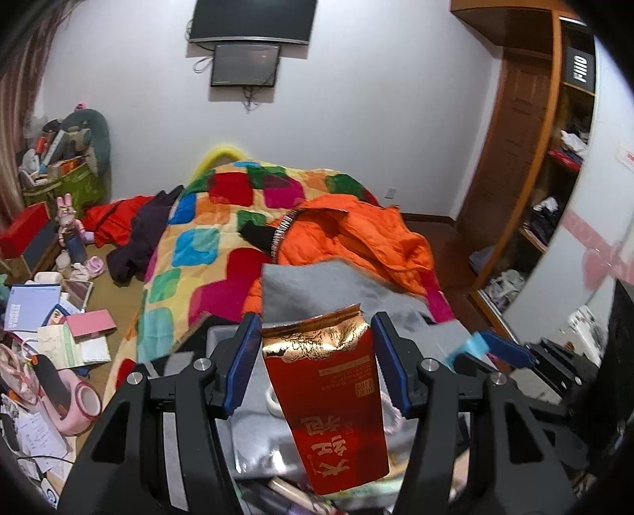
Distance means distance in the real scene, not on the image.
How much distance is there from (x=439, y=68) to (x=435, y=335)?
2.018 metres

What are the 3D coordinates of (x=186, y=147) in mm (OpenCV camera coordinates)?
(-863, -719, 1328)

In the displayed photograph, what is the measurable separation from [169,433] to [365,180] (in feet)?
6.384

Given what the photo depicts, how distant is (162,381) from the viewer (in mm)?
67

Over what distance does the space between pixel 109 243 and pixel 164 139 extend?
2.857ft

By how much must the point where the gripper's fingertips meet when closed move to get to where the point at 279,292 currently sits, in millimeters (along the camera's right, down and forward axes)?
(-62, 26, 267)

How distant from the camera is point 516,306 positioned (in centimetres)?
104.6

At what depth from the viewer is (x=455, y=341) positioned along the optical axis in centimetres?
34.6

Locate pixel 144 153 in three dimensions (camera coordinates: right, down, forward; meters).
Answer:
(-1.168, -0.696, 1.234)

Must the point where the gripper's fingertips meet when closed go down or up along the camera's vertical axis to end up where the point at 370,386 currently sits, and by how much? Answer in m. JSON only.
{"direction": "down", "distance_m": 0.033}

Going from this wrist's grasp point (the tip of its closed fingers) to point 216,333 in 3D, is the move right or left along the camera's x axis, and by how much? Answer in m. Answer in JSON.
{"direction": "left", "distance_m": 0.111}

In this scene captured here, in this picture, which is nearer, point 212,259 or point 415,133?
point 212,259

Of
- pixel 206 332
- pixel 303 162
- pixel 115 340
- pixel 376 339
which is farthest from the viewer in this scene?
pixel 303 162

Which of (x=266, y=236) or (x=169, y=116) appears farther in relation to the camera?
(x=169, y=116)

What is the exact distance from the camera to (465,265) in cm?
173.6

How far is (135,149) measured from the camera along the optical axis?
1.189 metres

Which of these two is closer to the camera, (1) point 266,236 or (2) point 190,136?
(1) point 266,236

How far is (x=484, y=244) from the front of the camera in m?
1.858

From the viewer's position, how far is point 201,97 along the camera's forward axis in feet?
3.780

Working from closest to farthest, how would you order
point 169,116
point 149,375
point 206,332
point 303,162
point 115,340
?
point 149,375 < point 206,332 < point 115,340 < point 169,116 < point 303,162

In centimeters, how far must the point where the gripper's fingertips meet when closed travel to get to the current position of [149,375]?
26.4

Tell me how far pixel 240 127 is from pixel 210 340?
1.511m

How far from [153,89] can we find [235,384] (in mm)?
1744

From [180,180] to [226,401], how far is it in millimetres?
1773

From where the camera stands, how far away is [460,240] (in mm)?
2084

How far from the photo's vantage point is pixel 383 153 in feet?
5.703

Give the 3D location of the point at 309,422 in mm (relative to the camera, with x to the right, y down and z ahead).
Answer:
(-4, 90, 110)
